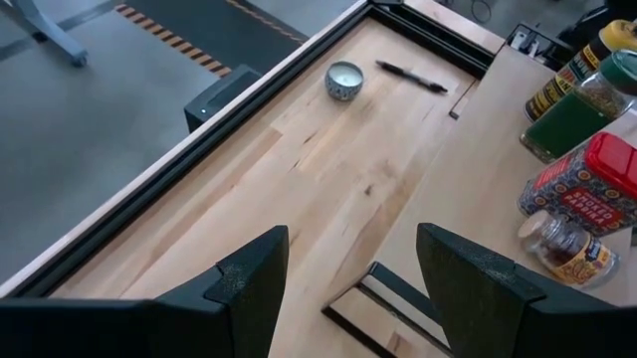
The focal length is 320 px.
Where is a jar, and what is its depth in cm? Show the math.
Pixel: (600, 99)
Edges: (573, 91), (604, 126)
Size in the image = sqrt((604 - 573)^2 + (126 - 91)^2) = 47 px
Physical size: about 4.3 cm
Depth = focal length * physical size / size in the image = 320 * 4.3 / 47 = 29.3 cm
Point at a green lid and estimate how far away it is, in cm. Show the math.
Pixel: (618, 68)
Edges: (618, 51), (618, 89)
Size in the image = 89 - 51 = 38 px
Physical size: about 3.3 cm
Depth = focal length * physical size / size in the image = 320 * 3.3 / 38 = 27.8 cm
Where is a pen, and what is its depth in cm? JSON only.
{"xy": [432, 86], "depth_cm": 59.1}
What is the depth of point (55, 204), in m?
1.14
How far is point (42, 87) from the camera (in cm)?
137.3
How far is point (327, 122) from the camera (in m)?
0.51
